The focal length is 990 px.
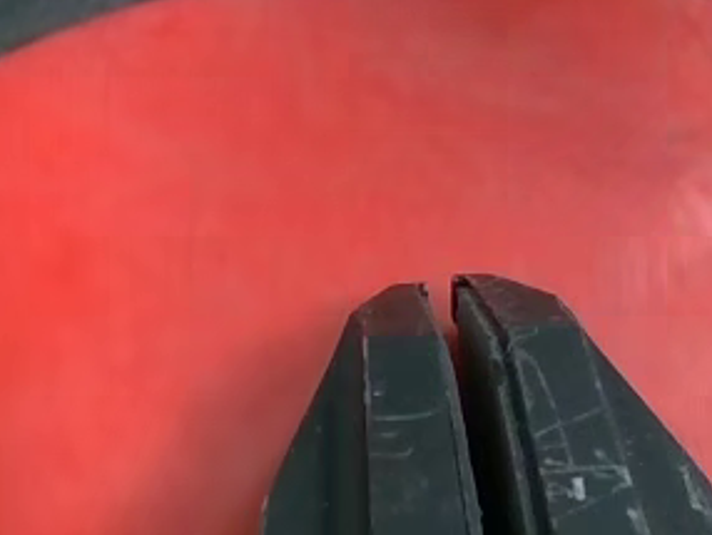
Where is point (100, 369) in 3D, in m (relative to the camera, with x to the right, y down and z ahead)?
(-0.026, 0.010, 0.102)

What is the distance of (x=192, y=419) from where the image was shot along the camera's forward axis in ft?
0.326

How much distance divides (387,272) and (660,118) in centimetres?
4.4

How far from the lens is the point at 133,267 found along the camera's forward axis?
0.108 metres

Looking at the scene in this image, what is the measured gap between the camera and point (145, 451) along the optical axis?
0.097 m

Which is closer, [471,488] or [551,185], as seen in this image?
[471,488]

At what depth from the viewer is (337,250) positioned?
0.366 feet

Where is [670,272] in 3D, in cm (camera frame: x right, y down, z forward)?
(3.7, 0.1, 11.5)

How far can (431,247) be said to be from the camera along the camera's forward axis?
0.113 meters

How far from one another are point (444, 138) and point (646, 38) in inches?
1.35

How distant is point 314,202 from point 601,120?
1.54 inches

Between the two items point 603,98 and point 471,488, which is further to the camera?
point 603,98

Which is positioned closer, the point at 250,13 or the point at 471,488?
the point at 471,488

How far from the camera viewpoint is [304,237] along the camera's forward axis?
11.2cm

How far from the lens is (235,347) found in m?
0.105

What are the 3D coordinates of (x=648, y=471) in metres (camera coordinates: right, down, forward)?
(0.020, 0.014, 0.069)

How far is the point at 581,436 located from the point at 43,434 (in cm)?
5.4

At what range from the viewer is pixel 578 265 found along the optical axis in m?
0.114

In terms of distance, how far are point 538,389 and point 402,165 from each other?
0.161ft

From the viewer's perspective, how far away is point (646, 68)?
13.0 centimetres

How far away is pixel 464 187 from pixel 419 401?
0.156 ft
